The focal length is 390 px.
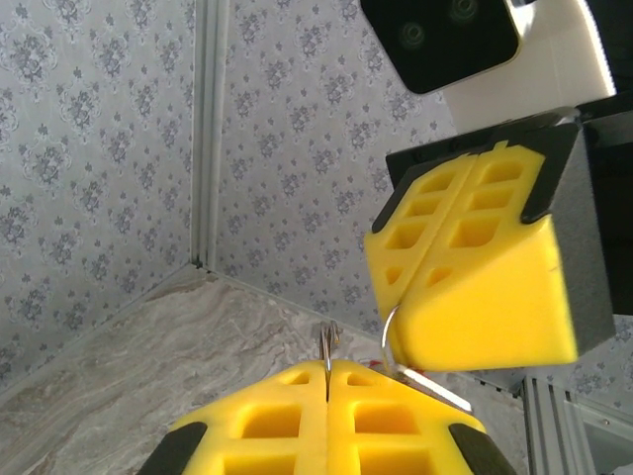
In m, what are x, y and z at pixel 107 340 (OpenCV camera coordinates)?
(-0.355, 0.171, 0.639)

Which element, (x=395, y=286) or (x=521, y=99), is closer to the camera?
(x=395, y=286)

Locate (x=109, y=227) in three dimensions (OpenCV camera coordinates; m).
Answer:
(-0.350, -0.018, 0.636)

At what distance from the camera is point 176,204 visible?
0.78 meters

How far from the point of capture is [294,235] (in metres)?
0.81

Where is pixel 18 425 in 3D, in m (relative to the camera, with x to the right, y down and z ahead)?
(-0.393, 0.242, 0.499)

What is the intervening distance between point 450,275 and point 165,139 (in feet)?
2.33

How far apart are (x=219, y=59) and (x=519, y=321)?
0.75 m

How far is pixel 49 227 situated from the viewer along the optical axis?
535 mm

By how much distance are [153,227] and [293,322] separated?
1.067 feet

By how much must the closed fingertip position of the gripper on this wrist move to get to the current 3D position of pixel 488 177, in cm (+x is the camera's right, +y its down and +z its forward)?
(4.4, -5.2, 1.3)

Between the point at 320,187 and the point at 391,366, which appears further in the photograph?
the point at 320,187

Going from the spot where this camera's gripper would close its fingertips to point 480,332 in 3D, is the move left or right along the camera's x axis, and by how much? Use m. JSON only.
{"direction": "right", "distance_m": 0.033}

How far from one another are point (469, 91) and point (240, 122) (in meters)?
0.66

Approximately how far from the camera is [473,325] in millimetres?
82

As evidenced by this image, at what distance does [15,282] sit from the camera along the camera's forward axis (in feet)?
1.69

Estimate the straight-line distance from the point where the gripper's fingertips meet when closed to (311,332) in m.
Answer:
0.67

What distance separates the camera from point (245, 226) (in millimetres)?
849

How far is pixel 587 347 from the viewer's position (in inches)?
3.62

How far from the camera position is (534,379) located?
0.73 metres

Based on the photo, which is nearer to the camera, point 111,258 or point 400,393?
point 400,393

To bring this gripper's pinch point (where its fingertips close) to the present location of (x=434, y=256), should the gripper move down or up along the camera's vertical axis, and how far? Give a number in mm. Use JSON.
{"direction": "up", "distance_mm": 31}

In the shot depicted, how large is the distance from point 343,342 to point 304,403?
684 mm

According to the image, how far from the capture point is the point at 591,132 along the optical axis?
119 millimetres

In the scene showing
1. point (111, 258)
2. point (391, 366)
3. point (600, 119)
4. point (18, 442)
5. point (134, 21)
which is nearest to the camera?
point (391, 366)

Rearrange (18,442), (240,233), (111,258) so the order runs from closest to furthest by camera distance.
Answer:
(18,442)
(111,258)
(240,233)
